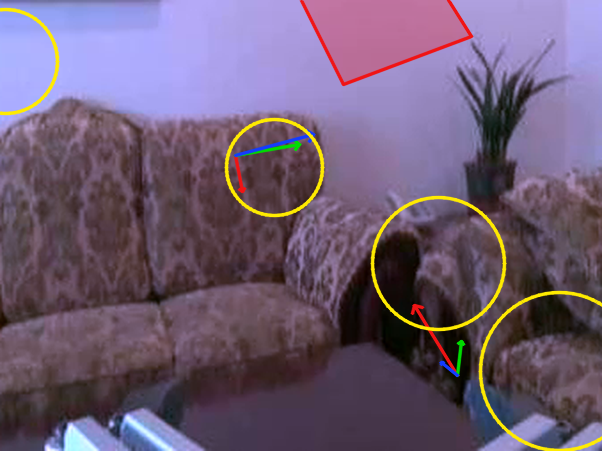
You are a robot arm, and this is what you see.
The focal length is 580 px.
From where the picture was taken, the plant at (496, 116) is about 2.83 meters away.
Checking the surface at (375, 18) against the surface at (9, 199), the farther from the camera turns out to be the surface at (375, 18).
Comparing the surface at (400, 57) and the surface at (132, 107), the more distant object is the surface at (400, 57).
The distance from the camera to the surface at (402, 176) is 2.98 meters.
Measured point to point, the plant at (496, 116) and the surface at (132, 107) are 1.72 meters apart.
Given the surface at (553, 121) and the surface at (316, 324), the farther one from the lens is the surface at (553, 121).
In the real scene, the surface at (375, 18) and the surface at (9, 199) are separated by 1.77 meters, point to point.
